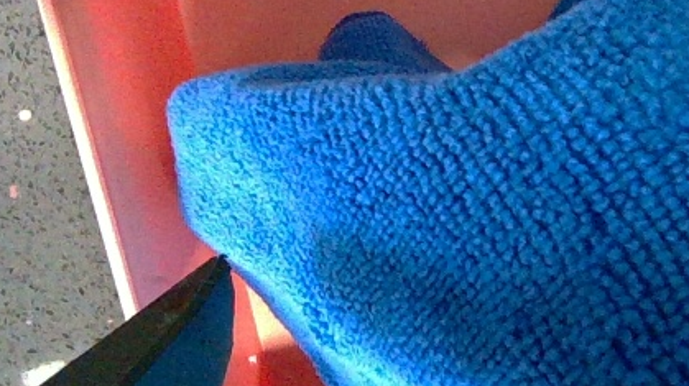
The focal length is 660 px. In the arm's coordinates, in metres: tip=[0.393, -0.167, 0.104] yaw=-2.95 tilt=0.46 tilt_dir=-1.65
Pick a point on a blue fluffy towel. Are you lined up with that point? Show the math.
Blue fluffy towel: at (640, 222)
Where the gripper would land: (492, 279)
Error right in the picture ≈ 0.009 m
Error up in the picture ≈ 0.017 m
Picture right, in the arm's axes = (cos(yaw), sin(yaw)) = (cos(-2.95), sin(-2.95)) = (-0.982, -0.190)
Picture up, in the arm's axes = (-sin(yaw), cos(yaw)) = (0.190, -0.982)
Move = error right × picture right + error up × picture up = 0.009 × (-0.982, -0.190) + 0.017 × (0.190, -0.982) = (-0.006, -0.018) m
New position = tip + move = (0.393, -0.167) + (-0.006, -0.018) = (0.387, -0.185) m
Distance to move = √((-0.006)² + (-0.018)²) = 0.019 m
Lined up (within 0.02 m)? 0.019 < 0.02, so yes
